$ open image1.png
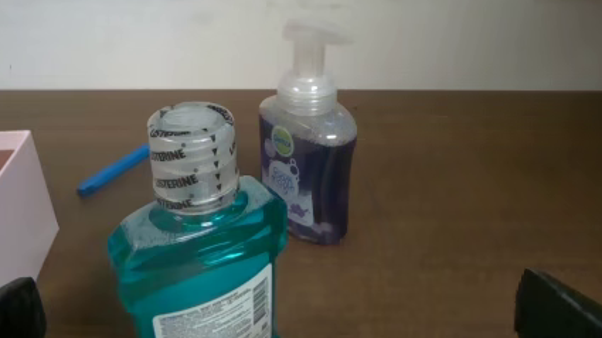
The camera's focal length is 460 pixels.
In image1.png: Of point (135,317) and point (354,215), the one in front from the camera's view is point (135,317).
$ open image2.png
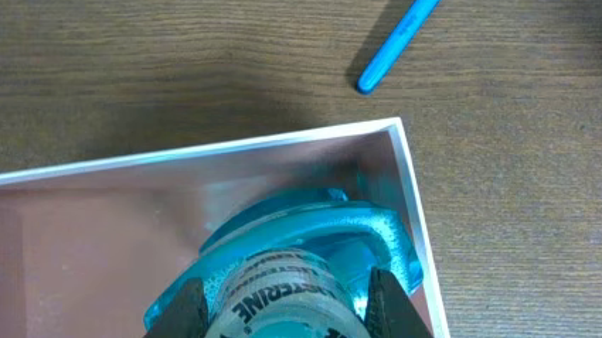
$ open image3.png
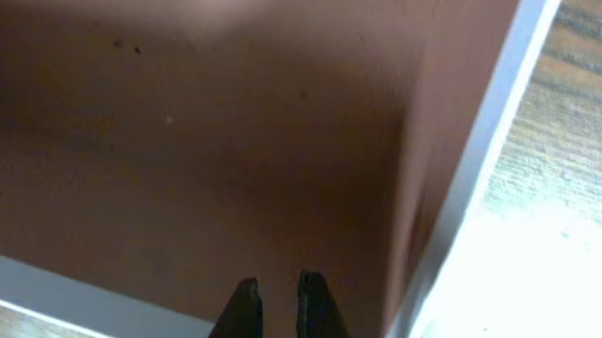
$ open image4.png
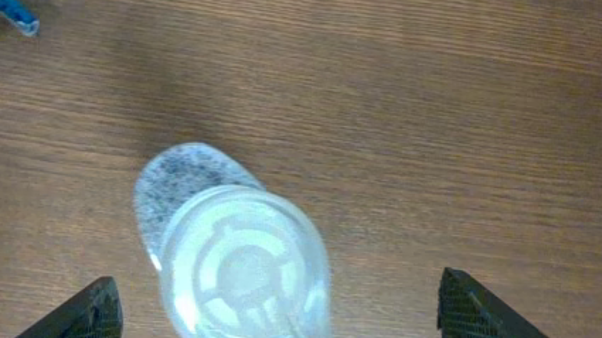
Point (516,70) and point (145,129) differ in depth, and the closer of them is point (145,129).
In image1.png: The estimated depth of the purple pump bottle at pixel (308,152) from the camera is 322 millimetres.
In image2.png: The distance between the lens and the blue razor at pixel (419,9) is 266 millimetres.
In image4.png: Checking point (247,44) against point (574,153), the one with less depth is point (247,44).
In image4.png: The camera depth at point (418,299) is 276 millimetres.
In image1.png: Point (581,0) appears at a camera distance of 580 millimetres.
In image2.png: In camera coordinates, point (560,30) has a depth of 285 millimetres.
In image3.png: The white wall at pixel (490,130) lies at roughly 80 millimetres from the camera.
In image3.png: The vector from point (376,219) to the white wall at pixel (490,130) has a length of 100 millimetres.
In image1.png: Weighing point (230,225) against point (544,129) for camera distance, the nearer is point (230,225).
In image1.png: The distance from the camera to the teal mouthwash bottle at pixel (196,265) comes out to 175 millimetres.
